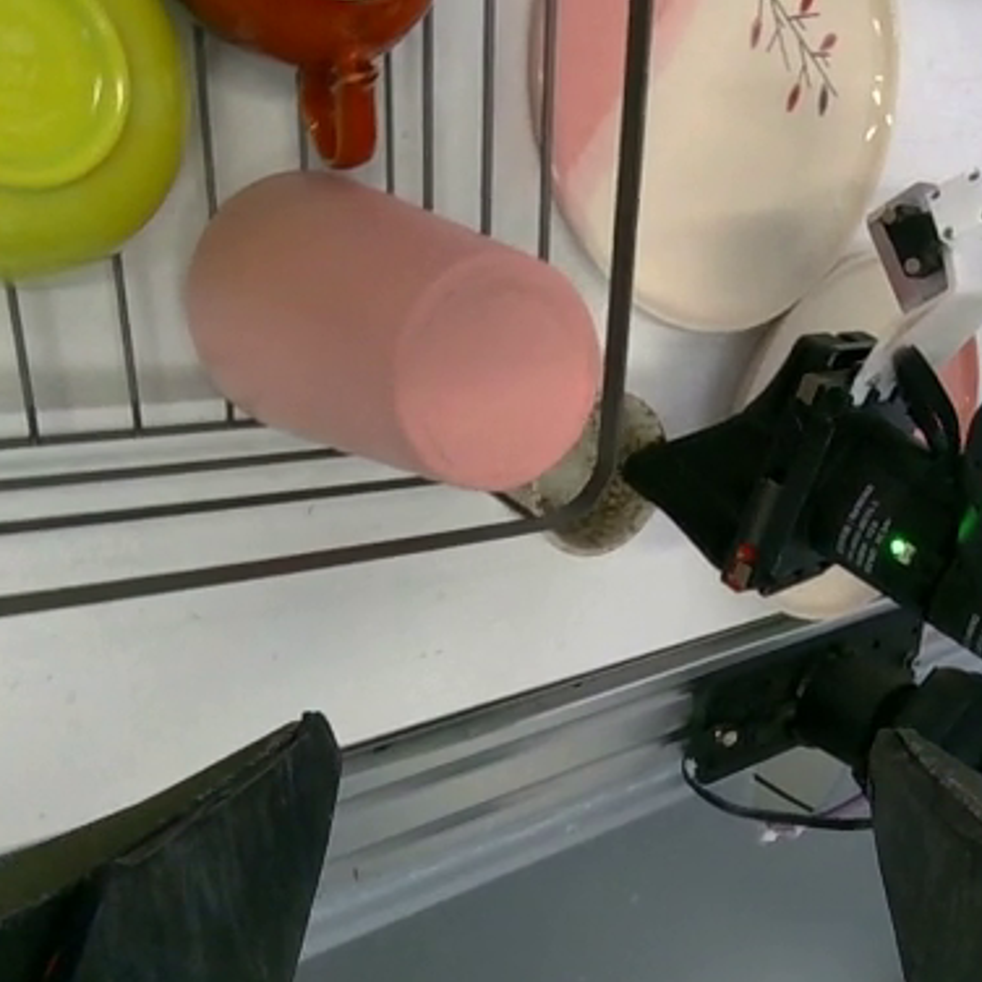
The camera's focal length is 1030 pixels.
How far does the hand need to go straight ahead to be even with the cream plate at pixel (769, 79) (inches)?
16.0 inches.
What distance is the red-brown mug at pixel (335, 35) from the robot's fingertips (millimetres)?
233 millimetres.
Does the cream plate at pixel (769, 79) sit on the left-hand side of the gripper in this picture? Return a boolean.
False
